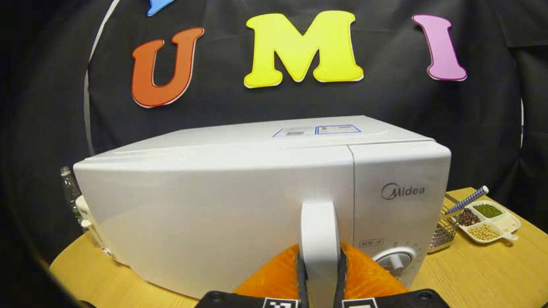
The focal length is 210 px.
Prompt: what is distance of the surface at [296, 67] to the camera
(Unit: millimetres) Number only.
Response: 549

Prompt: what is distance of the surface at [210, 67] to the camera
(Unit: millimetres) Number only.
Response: 571

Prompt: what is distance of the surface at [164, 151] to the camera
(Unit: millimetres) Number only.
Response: 180

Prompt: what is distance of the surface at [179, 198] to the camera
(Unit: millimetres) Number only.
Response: 141

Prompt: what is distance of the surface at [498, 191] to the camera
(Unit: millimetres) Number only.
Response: 431

